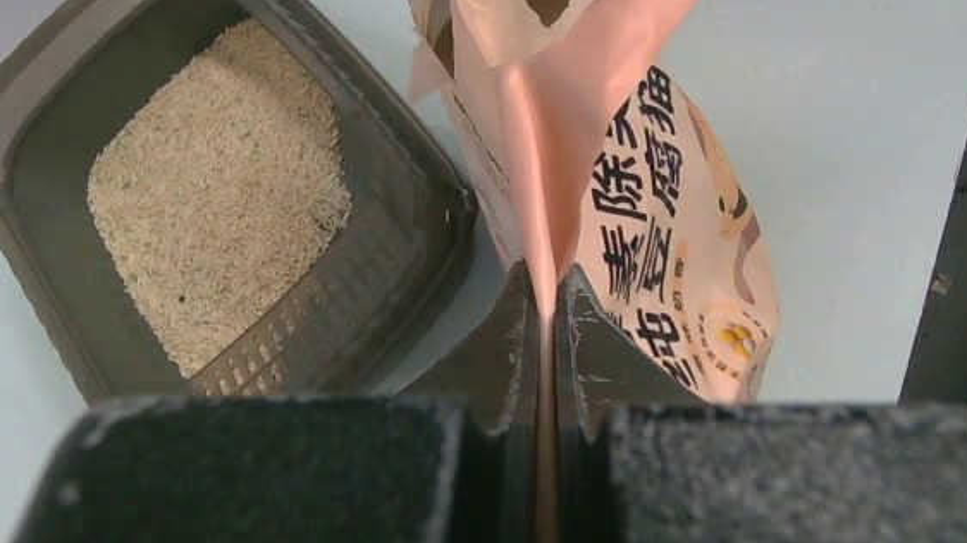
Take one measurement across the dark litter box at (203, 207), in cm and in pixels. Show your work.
Physical span ≈ 25.2 cm
Edges: (55, 342), (364, 61)
Apparent span = sqrt((364 - 55)^2 + (342 - 61)^2) = 418 px
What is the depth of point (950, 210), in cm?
37.6
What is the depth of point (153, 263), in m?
0.499
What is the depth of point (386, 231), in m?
0.376
